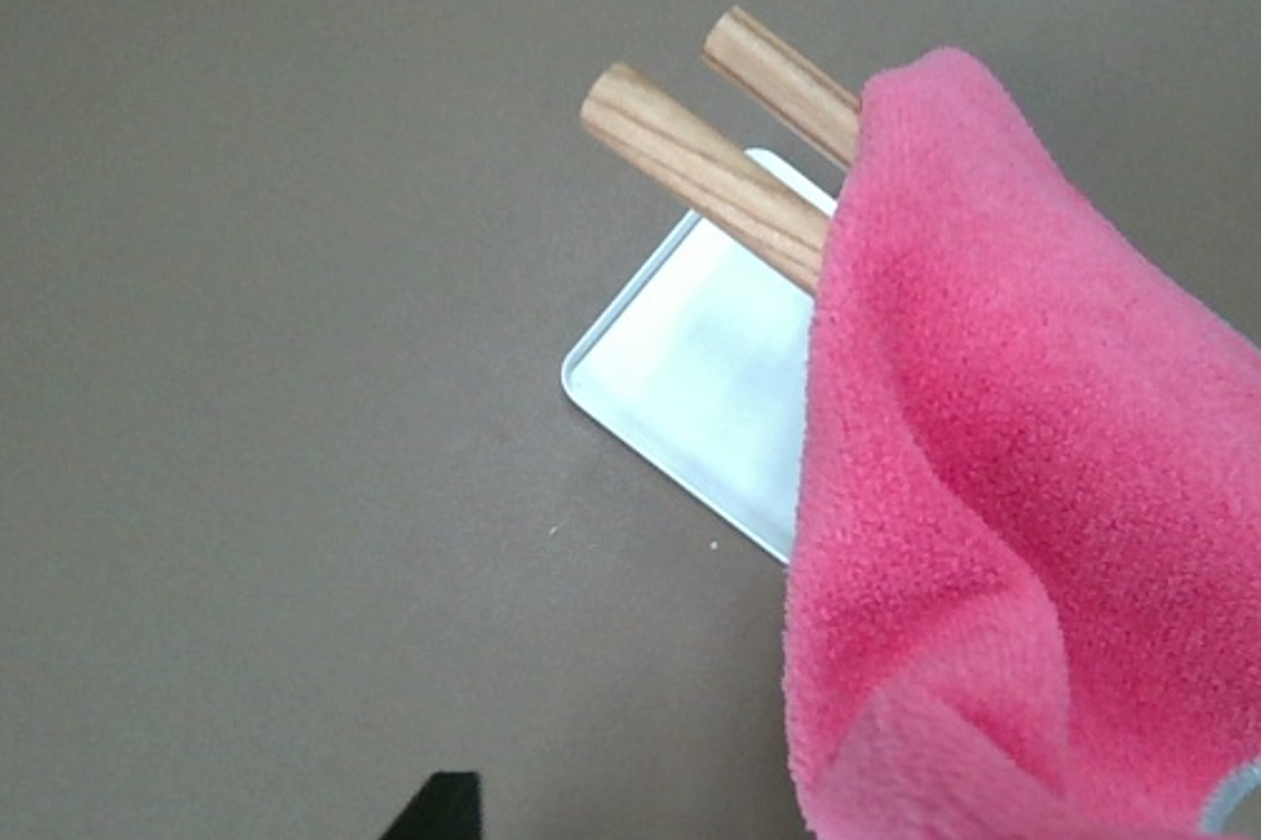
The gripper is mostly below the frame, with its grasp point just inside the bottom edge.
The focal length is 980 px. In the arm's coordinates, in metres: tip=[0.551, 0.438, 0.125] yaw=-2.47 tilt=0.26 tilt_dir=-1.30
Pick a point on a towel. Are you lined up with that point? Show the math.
Towel: at (1114, 580)
Going straight down, the gripper lands at: (702, 715)
Gap right in the image ≈ 0.074 m
Gap up in the image ≈ 0.037 m
Image right, in the arm's axes = (cos(yaw), sin(yaw)) = (cos(-2.47), sin(-2.47)) = (-0.783, -0.622)
Image up, in the arm's axes = (-sin(yaw), cos(yaw)) = (0.622, -0.783)
Move = gap right × image right + gap up × image up = 0.074 × (-0.783, -0.622) + 0.037 × (0.622, -0.783) = (-0.035, -0.075) m
Goal = tip + move = (0.551, 0.438) + (-0.035, -0.075) = (0.516, 0.363) m
Length of the move = √((-0.035)² + (-0.075)²) = 0.083 m
Lined up (within 0.02 m)? 0.083 ≥ 0.02, so no
